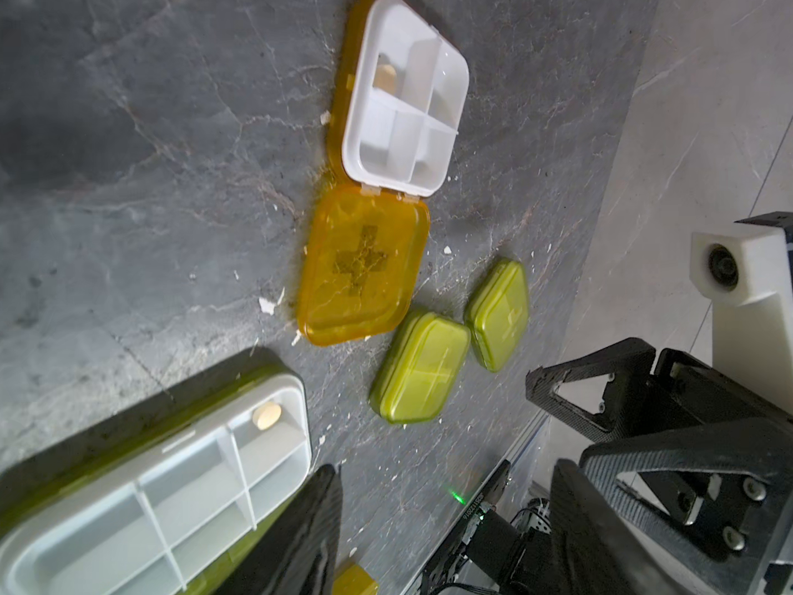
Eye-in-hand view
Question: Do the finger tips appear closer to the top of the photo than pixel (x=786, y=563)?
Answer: yes

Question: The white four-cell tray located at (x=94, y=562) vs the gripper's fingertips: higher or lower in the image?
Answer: lower

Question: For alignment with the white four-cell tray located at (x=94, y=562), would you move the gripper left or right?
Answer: left

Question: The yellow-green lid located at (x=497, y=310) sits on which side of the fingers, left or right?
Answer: right

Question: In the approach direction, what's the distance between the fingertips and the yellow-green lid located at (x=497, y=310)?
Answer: 0.197 metres

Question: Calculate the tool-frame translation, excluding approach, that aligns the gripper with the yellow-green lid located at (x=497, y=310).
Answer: 0.042 metres right, 0.072 metres down

